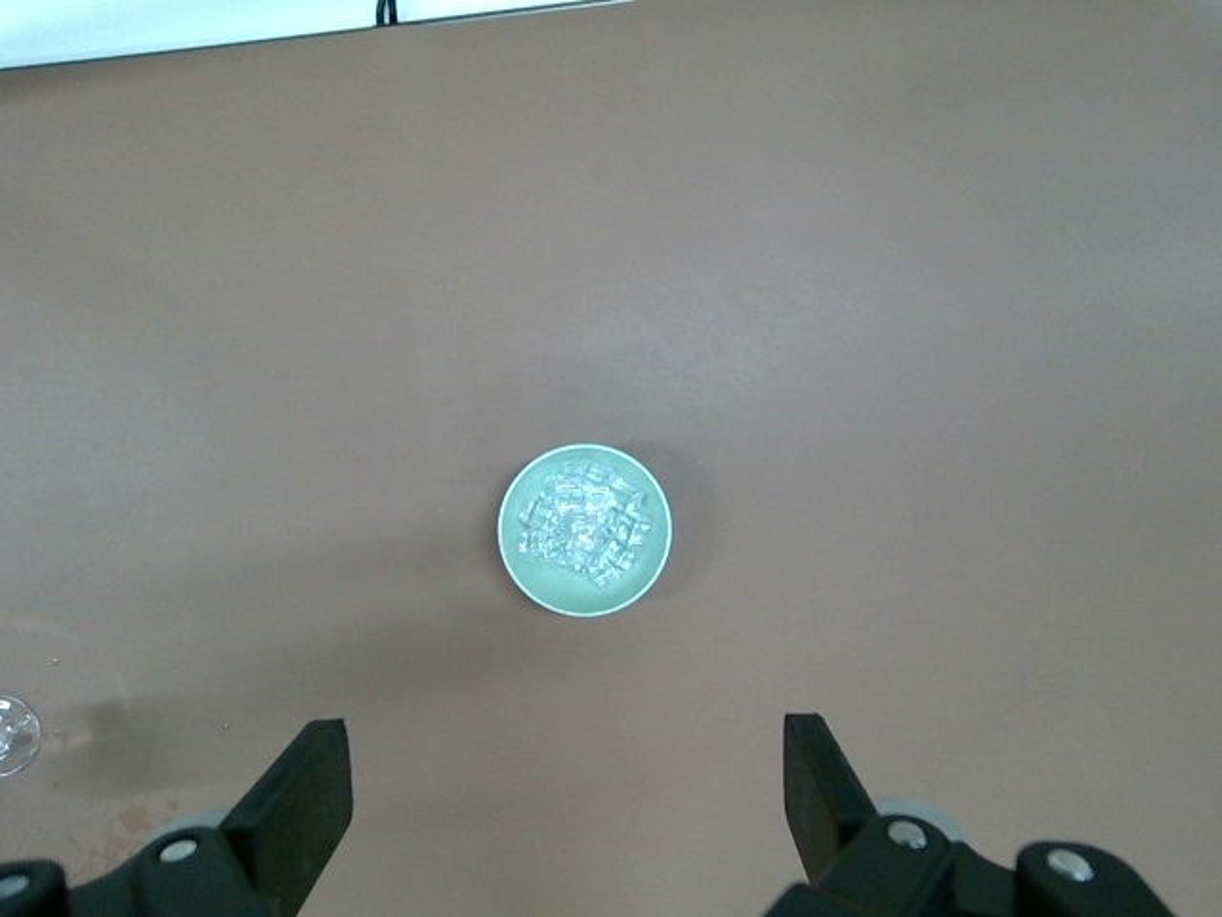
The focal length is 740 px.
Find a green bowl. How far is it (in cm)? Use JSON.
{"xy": [554, 587], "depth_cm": 59.7}
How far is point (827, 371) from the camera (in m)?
0.624
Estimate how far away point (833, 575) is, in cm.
63.3
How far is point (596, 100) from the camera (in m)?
0.608
